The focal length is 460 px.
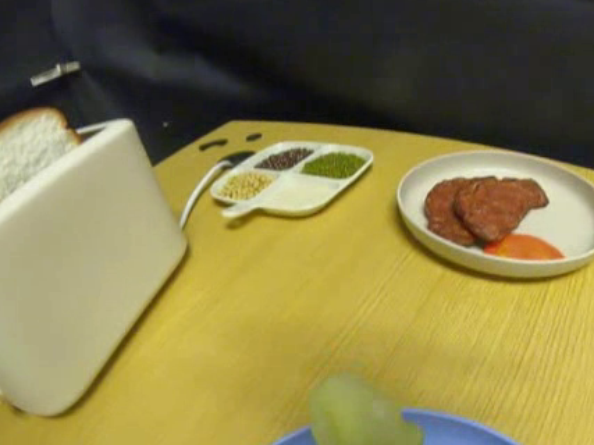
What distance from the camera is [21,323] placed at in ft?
0.83

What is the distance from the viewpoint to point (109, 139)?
0.31m

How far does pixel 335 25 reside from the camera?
608mm

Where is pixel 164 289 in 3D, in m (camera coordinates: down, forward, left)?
(0.062, 0.391, 0.118)

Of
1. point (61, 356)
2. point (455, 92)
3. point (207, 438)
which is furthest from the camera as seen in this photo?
point (455, 92)

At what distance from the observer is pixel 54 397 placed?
0.27 metres

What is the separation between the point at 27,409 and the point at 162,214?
20.3 centimetres

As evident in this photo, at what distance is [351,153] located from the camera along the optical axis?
54.6cm

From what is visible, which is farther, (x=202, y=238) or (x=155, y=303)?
(x=202, y=238)

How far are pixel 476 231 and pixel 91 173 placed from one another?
0.30 metres

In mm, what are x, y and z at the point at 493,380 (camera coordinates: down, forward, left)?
(109, 248, -122)

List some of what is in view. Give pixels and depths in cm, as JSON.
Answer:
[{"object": "toaster", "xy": [53, 271], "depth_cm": 27.5}]

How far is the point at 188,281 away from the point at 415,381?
0.23m

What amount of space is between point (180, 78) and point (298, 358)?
2.375 feet

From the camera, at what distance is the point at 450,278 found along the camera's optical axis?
0.34 m

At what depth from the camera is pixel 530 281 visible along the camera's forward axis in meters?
0.33

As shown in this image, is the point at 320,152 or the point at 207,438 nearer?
the point at 207,438

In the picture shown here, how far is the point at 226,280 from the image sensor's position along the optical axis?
386 millimetres
